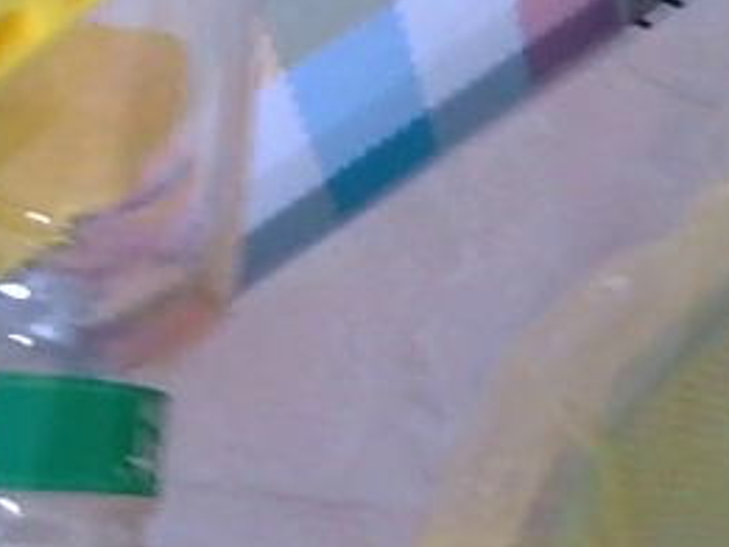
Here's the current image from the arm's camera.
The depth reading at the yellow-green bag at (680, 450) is 230 millimeters.
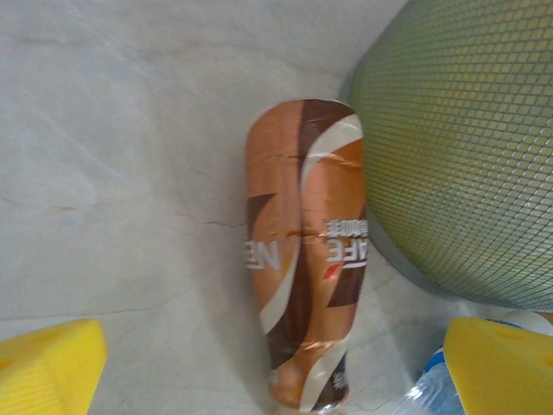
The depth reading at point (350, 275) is 142 millimeters.
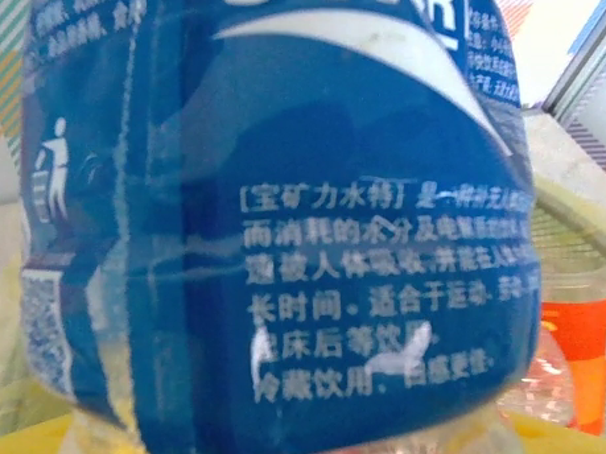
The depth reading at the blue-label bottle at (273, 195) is 56 millimeters.
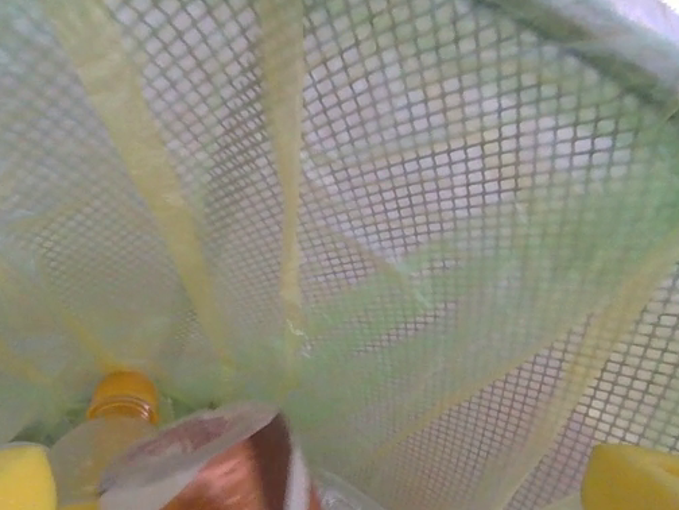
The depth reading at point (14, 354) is 163 millimeters.
